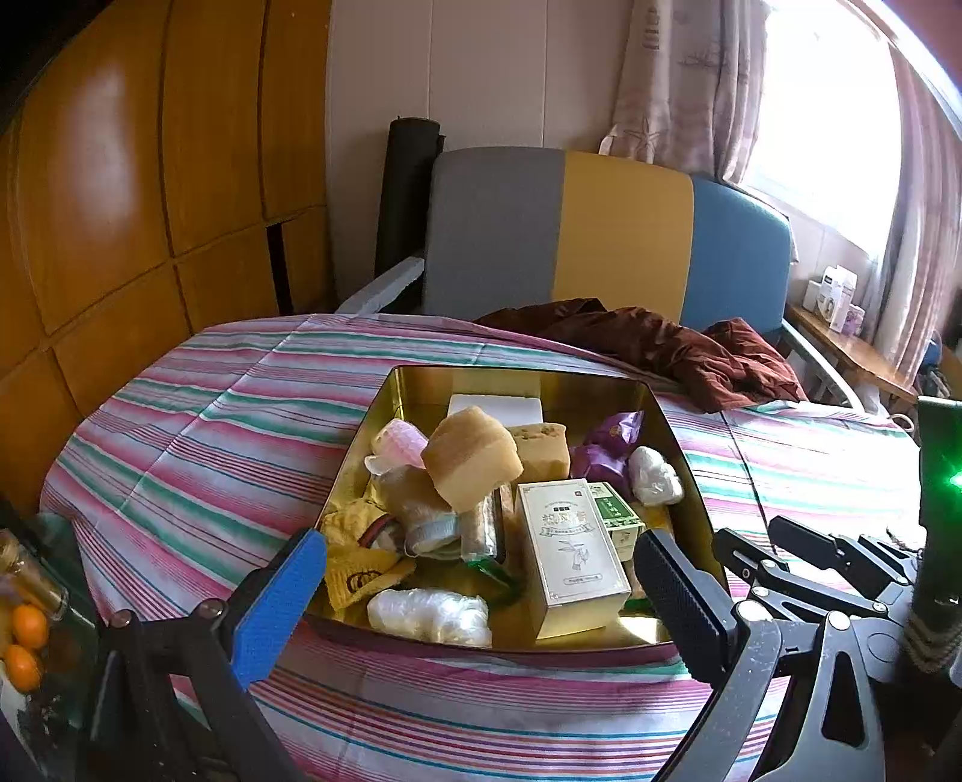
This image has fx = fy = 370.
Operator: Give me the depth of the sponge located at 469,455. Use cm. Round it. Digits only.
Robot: 22
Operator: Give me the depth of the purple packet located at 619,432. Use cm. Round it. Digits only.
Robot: 32
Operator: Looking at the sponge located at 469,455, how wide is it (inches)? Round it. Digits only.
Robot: 2
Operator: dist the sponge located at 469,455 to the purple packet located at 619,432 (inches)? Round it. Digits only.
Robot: 7
